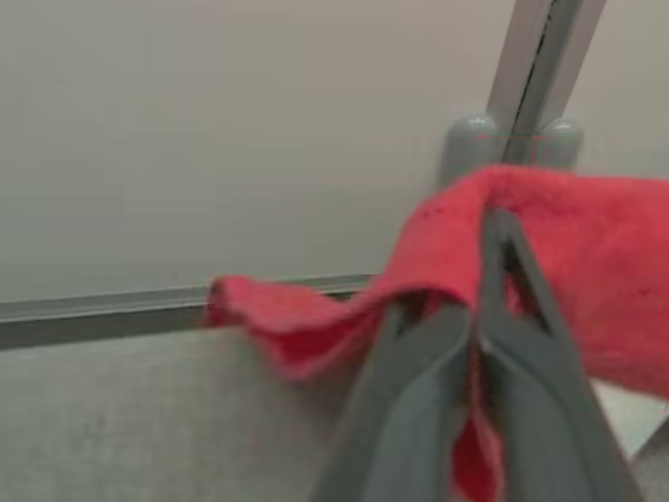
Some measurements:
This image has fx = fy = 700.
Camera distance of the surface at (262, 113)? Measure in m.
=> Depth: 0.436 meters.
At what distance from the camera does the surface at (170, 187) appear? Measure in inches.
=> 18.3 inches from the camera.
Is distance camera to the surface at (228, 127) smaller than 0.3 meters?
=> No
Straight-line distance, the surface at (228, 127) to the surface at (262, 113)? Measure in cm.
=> My estimate is 2.2 centimeters.
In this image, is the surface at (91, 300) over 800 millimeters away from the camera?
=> No
